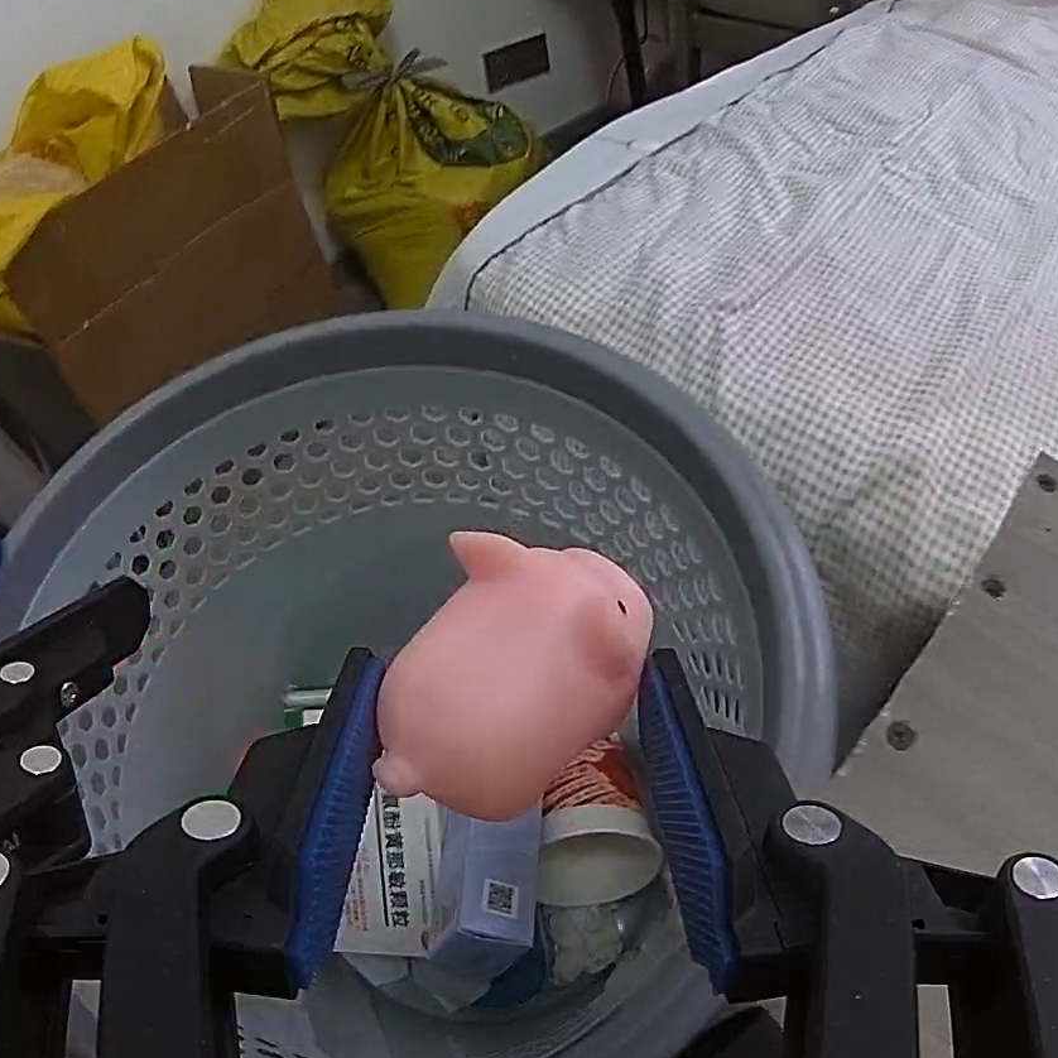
Carrying the pink rubber pig to the basket seen at [285, 494] means a horizontal move to the left in the frame.
The depth of the pink rubber pig relative to the basket seen at [285, 494], from the camera's perspective: closer.
Sliding the pink rubber pig over to the basket seen at [285, 494] would move it in the image in this vertical direction: up.
